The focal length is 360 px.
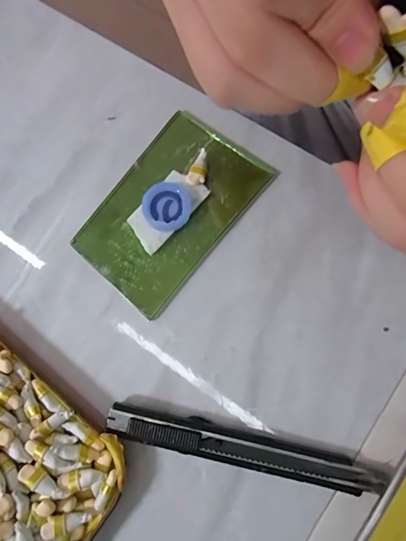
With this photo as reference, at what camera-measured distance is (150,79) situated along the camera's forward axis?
22.2 centimetres

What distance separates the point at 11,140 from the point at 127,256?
109 mm

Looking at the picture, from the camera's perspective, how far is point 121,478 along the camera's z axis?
0.554ft

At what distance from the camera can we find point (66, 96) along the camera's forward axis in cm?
22.7

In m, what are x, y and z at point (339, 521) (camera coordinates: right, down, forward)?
(0.063, 0.117, 0.168)

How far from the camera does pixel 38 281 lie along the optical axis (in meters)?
0.20

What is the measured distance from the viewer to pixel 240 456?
0.566ft

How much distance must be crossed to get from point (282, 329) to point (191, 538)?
0.11 metres

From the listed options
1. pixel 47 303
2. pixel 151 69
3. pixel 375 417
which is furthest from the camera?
pixel 151 69

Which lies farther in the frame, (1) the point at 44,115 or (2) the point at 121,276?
(1) the point at 44,115

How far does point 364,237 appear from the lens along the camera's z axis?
197 mm

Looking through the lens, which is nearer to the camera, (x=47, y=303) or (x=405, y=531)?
(x=405, y=531)

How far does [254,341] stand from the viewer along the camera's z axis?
0.19 meters

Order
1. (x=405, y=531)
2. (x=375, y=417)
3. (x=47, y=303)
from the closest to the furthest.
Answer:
(x=405, y=531) < (x=375, y=417) < (x=47, y=303)

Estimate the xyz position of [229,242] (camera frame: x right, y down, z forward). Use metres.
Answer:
(0.015, -0.015, 0.201)

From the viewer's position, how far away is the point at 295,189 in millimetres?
203

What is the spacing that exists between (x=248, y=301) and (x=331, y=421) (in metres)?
0.07

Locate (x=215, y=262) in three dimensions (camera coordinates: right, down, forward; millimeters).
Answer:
(7, -4, 200)

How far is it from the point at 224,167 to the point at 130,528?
19.2 cm

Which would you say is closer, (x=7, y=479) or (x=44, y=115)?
(x=7, y=479)

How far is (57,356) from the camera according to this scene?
19.6 cm

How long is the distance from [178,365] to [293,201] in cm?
11.0

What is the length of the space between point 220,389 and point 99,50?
0.22 metres
